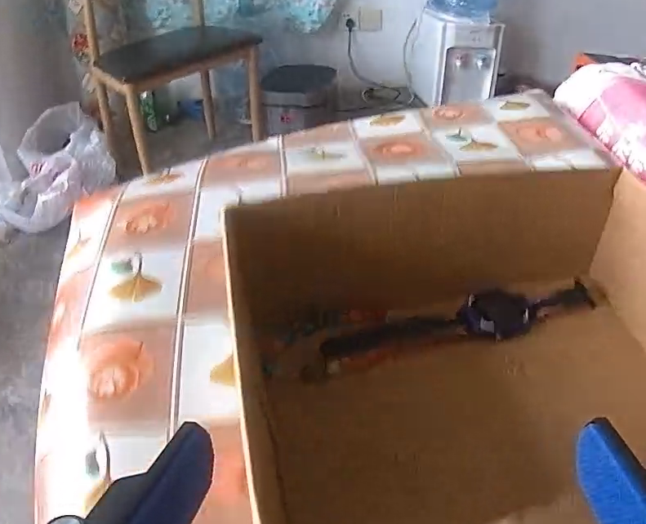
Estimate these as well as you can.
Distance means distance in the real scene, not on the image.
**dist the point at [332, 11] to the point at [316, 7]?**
Somewhere around 8.8 centimeters.

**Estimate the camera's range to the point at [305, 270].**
It's roughly 35.6 centimeters from the lens.

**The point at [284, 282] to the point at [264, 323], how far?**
4.0 centimeters or so.

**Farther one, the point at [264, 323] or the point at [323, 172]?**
the point at [323, 172]

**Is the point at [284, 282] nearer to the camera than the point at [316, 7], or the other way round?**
The point at [284, 282] is closest.

